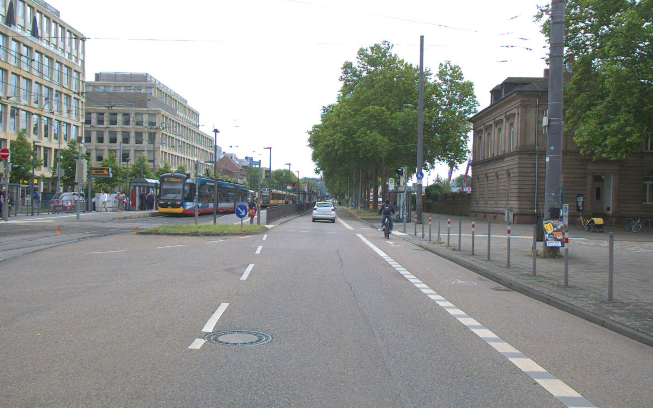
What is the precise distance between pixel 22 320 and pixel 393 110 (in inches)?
2488

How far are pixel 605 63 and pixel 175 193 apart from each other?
108 ft

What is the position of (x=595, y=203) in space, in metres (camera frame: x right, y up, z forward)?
(21.39, 0.05, 47.73)

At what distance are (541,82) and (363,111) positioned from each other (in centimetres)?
1937

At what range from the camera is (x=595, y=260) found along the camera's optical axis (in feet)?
56.1

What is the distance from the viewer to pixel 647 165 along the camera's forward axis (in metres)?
46.0

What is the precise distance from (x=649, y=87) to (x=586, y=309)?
37.1m

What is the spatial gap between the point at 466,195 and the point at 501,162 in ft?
46.3

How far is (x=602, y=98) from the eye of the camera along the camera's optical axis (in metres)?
40.6

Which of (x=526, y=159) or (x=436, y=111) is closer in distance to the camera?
(x=526, y=159)

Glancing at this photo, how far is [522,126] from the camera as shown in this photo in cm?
4625

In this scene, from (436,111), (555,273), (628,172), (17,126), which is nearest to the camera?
(555,273)

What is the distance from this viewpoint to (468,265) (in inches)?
641

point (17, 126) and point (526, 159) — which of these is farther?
point (17, 126)

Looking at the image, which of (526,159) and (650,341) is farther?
(526,159)

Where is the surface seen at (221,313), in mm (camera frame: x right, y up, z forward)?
(-1477, -1467, 8482)

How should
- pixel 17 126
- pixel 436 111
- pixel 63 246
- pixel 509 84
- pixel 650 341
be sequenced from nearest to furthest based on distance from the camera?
pixel 650 341, pixel 63 246, pixel 509 84, pixel 436 111, pixel 17 126

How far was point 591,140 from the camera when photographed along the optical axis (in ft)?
121

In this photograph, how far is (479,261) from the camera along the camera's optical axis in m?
17.0

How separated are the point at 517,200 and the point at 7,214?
114ft

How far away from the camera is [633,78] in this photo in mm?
35508

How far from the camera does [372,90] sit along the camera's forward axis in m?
64.4

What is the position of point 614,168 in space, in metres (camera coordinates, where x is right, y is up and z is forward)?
(22.04, 2.59, 45.99)
